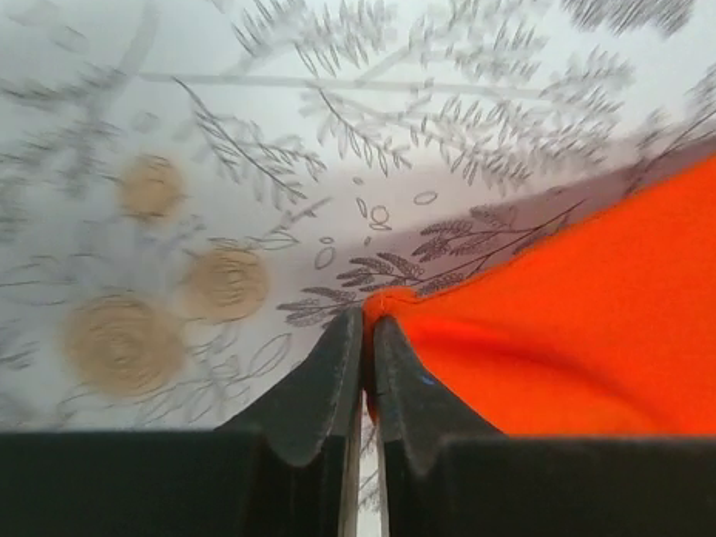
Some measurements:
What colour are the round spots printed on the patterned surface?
Tan or light brown
How far apart, point to point, are the fabric at (664,295) and the spot at pixel (653,463)?
220 millimetres
i need the depth for the spot at pixel (653,463)
33 millimetres
What is the distance between the camera and the fabric at (664,295)?
228 millimetres
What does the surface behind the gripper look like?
White with a leafy branch print
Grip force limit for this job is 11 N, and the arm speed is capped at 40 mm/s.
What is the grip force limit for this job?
The grip force limit is 11 N.
How far are the spot at pixel (491,67) and the spot at pixel (10,222) from each other?
159 millimetres
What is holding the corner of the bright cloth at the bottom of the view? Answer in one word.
Gripper
